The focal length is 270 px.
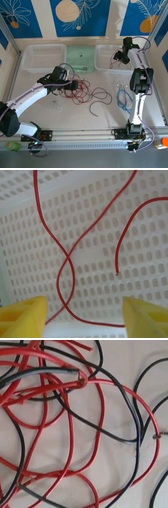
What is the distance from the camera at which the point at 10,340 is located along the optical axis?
9.23 inches

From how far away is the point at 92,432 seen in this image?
0.267 m

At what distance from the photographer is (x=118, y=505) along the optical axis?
27.5cm

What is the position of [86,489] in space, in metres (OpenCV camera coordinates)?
(0.002, 0.060, 0.261)

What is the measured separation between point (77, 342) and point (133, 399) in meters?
0.083

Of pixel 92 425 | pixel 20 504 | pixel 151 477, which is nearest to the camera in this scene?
pixel 20 504

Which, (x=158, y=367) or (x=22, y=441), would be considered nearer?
(x=22, y=441)

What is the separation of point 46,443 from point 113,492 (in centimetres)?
8.2

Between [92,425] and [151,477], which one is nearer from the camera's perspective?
[92,425]

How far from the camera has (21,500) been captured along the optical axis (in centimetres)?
23.3

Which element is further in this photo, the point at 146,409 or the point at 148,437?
the point at 148,437

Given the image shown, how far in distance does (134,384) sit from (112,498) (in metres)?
0.118

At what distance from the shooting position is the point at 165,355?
313 mm

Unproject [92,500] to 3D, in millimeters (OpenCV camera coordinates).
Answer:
(7, 71, 263)

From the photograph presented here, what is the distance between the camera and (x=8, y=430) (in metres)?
0.231

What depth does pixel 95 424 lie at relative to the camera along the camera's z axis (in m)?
0.269

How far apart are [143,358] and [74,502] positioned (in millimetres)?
166

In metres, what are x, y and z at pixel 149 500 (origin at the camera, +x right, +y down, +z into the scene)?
(0.064, 0.076, 0.292)

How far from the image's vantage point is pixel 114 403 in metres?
0.280

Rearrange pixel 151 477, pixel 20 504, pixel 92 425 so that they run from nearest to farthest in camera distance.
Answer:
pixel 20 504, pixel 92 425, pixel 151 477

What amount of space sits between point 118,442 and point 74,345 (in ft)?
0.346

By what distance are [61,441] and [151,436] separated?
4.00 inches

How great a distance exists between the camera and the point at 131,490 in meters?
0.283
